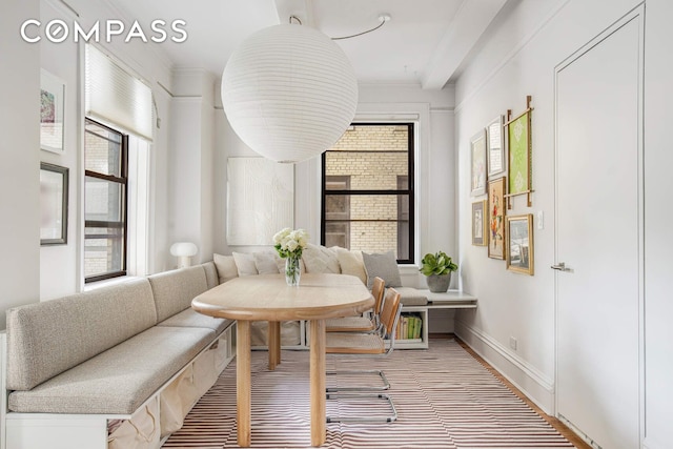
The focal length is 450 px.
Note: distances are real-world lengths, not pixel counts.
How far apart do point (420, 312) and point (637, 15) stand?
331cm

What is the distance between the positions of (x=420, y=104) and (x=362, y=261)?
1974 millimetres

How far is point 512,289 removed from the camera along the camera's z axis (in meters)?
3.58

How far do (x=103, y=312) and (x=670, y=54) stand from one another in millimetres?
3071

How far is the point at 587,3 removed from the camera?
249 centimetres

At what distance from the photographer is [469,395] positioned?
3301 mm

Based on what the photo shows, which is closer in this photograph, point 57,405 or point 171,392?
point 57,405

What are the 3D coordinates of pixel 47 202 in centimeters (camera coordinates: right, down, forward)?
(-180, -14, 280)

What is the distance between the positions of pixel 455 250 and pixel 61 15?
4.31 meters

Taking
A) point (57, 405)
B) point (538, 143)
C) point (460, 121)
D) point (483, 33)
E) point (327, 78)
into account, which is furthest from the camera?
point (460, 121)

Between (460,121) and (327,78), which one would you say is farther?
(460,121)

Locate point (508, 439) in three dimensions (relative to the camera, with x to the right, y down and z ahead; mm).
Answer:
(989, 1234, 2592)

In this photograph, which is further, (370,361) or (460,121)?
(460,121)

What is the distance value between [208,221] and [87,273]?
5.31 ft

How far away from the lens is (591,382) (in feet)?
8.08

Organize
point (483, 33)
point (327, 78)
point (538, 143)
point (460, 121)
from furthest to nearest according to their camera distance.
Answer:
point (460, 121) > point (483, 33) > point (538, 143) > point (327, 78)

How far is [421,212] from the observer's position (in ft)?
17.3

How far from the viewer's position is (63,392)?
1953 millimetres

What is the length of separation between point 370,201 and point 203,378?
2.95 metres

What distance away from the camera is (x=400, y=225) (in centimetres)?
549

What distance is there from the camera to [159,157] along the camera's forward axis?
4480mm

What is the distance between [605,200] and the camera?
2334mm

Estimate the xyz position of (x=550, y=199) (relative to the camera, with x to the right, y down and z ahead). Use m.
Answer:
(1.38, -0.16, 2.91)
